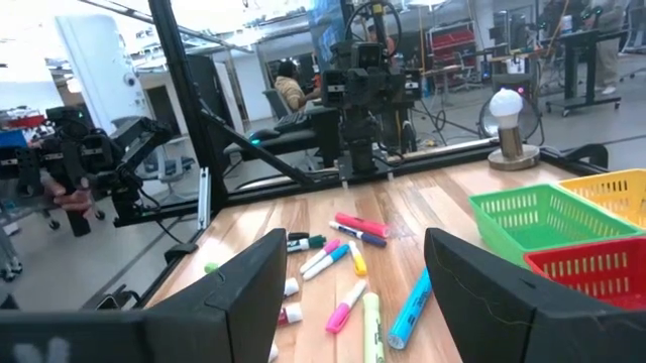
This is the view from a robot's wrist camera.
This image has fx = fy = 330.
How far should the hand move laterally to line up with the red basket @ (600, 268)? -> 0.250 metres right
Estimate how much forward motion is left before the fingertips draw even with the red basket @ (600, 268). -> 0.163 metres
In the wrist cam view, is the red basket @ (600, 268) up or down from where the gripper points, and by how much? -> 0.127 metres down
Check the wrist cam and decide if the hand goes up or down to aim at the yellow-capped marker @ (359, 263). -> Down
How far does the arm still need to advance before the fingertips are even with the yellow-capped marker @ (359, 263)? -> 0.280 metres
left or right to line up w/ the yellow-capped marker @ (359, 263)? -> Right
